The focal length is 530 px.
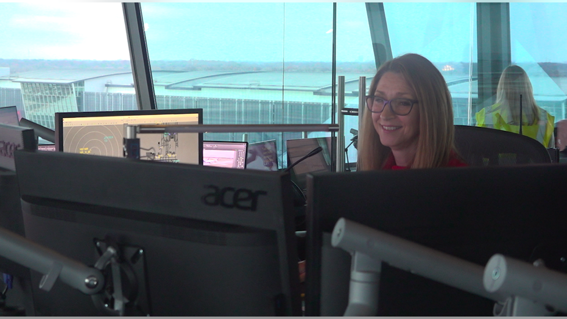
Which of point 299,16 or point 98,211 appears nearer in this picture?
point 98,211

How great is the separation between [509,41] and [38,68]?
13.9 feet

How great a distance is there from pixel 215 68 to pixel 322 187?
4.81m

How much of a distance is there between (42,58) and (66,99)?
392mm

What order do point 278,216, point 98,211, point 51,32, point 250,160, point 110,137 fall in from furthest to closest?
point 51,32 > point 250,160 > point 110,137 > point 98,211 > point 278,216

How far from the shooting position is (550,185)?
0.82 m

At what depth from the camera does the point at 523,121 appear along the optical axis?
4.88 m

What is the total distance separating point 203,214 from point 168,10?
461 centimetres

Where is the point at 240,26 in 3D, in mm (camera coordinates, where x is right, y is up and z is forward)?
(-409, 1274, 5090)

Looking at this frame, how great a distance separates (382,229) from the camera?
737mm

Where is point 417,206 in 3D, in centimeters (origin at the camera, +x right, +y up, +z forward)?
(19, -7, 75)

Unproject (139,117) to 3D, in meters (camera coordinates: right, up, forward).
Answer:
(-0.60, 0.18, 2.21)

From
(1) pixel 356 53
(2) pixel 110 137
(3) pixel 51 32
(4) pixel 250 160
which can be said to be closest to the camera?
(2) pixel 110 137

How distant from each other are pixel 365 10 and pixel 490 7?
3.95ft

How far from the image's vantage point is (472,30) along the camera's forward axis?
203 inches

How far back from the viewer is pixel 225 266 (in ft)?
2.49

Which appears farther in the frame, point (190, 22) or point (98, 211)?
point (190, 22)

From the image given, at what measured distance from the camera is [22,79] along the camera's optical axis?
4277mm

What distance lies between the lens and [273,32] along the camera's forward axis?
4.92m

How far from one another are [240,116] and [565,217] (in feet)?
15.9

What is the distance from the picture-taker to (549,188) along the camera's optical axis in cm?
82

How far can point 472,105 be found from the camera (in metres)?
5.21

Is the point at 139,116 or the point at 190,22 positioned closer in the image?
the point at 139,116
